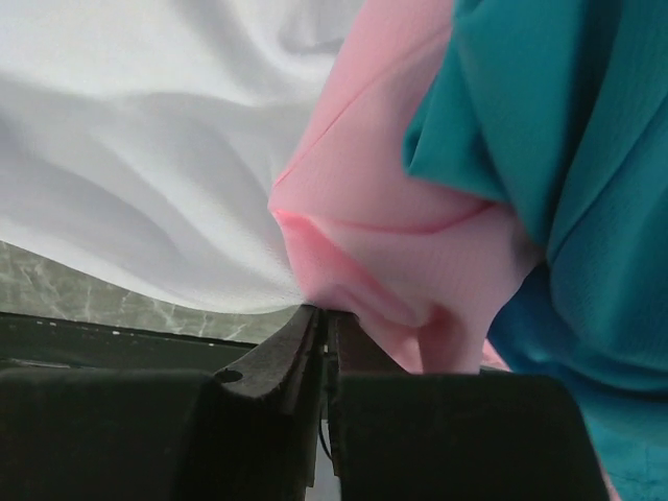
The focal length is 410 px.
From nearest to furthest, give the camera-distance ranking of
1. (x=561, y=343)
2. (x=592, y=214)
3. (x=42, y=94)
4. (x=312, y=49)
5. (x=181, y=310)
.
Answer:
(x=592, y=214), (x=561, y=343), (x=312, y=49), (x=42, y=94), (x=181, y=310)

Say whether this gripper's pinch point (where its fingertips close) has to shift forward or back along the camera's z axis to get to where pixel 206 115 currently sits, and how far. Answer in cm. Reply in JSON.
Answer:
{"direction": "forward", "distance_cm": 2.5}

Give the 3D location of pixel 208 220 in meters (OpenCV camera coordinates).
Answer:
(-0.065, -0.013, 0.199)

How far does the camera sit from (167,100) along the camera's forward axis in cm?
17.3

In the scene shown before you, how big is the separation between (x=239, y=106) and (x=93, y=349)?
0.289 metres

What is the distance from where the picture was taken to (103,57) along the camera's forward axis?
0.164 metres

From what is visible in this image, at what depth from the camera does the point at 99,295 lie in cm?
29.8

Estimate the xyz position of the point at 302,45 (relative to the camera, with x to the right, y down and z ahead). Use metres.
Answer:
(-0.015, -0.076, 0.153)

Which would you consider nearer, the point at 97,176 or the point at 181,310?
the point at 97,176

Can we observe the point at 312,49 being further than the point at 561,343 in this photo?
Yes

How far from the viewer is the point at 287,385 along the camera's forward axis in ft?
0.216

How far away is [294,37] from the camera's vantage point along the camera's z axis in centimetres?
15.2

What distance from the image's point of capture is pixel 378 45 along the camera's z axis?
0.114m

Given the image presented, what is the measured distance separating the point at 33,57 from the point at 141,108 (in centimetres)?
4.4

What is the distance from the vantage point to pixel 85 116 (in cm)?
18.6

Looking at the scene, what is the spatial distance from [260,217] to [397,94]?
0.100 m

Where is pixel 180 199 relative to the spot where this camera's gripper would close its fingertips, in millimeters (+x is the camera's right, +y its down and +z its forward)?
(-73, -42, 47)

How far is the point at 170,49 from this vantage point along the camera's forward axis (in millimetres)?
159

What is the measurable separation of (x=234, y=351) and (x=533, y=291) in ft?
0.881

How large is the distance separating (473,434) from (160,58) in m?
0.179

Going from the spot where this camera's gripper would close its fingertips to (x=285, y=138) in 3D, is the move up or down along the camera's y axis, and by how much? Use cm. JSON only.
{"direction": "up", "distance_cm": 6.5}

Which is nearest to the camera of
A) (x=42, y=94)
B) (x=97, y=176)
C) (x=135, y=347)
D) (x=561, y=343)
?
(x=561, y=343)

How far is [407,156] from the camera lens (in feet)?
0.348

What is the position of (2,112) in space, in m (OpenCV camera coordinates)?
(-0.160, -0.064, 0.191)

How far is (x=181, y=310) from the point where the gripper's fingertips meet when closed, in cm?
19.3

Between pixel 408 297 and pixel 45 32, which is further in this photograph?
pixel 45 32

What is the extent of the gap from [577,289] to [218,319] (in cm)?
26.1
